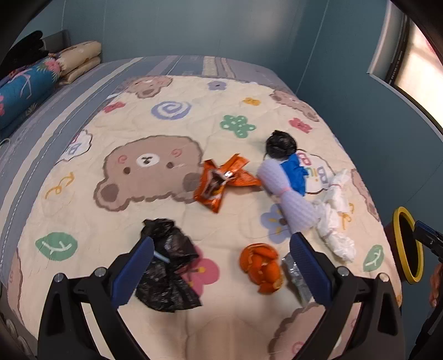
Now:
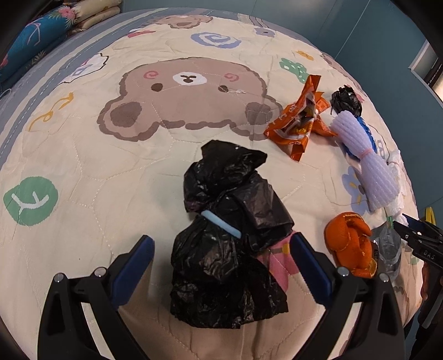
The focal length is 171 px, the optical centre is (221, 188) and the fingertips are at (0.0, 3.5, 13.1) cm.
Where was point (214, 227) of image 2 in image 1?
[154, 257]
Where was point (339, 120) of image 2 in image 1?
[261, 169]
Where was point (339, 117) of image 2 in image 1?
[261, 166]
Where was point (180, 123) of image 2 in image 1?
[142, 198]
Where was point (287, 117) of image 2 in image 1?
[200, 188]
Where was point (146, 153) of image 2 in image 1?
[124, 219]
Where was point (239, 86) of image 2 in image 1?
[181, 160]
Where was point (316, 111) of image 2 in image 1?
[226, 175]
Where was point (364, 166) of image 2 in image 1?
[281, 203]
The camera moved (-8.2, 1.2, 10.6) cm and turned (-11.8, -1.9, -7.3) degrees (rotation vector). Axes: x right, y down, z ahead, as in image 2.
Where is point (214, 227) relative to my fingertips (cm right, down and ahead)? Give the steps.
Match in image 1: (154, 257)
Lens distortion: too large to triangulate
Depth ≈ 9.9 cm
Right of the camera = (x − centre x) × depth / focal length = (214 − 221) × 9.9 / 171 = -0.4 cm
Down from the camera = (y − centre y) × depth / focal length = (227 − 188) × 9.9 / 171 = 2.3 cm
Offset = (right, down, depth) − fingertips = (-0.4, 2.3, 9.9) − (0.0, 3.5, 13.1) = (-0.4, -1.2, -3.2) cm
Between the fingers? no
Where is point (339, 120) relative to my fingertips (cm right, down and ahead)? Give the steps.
Match in image 1: (261, 169)
Lens distortion: too large to triangulate
Depth ≈ 19.3 cm
Right of the camera ≈ 17.7 cm
Down from the camera ≈ -10.2 cm
Offset = (right, down, depth) − fingertips = (17.7, -10.2, 19.3) − (0.0, 3.5, 13.1) = (17.7, -13.7, 6.2) cm
Between the fingers? no
